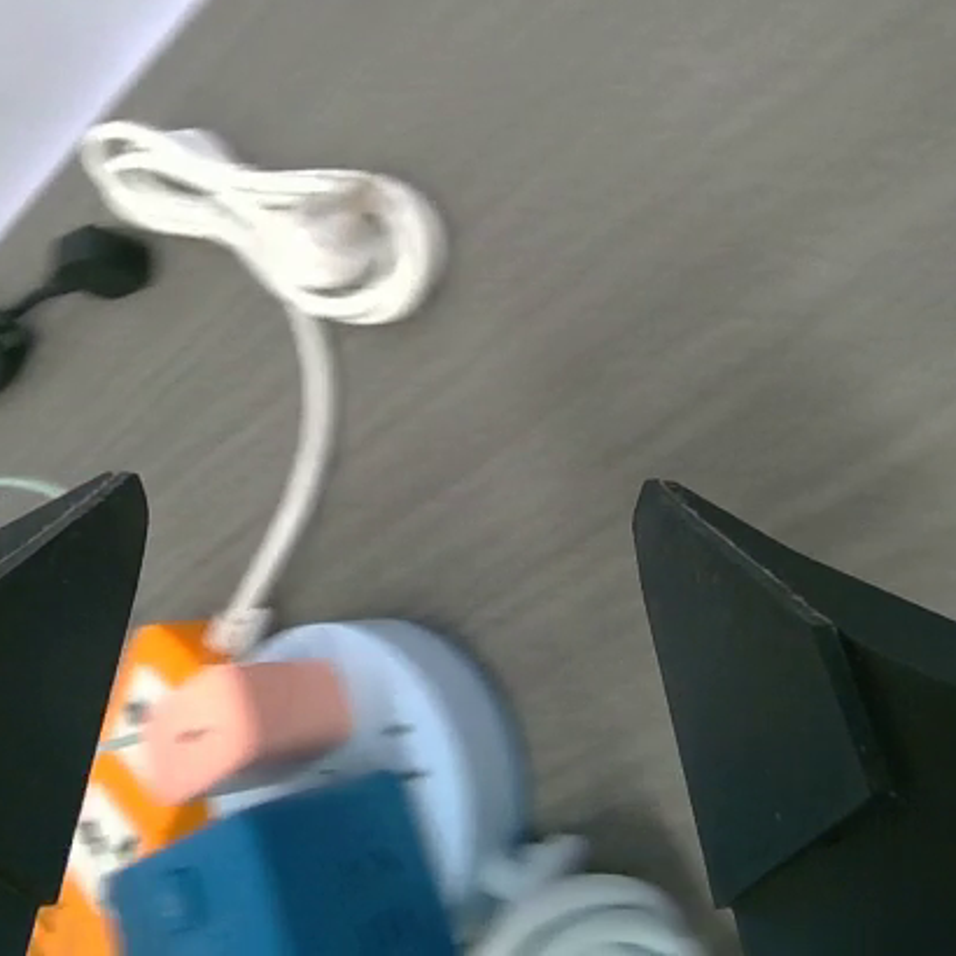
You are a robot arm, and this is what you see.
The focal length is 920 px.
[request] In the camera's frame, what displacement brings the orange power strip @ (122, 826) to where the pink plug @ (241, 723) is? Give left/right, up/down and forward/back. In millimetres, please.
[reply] right by 56 mm / up by 65 mm / back by 81 mm
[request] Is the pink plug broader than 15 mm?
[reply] yes
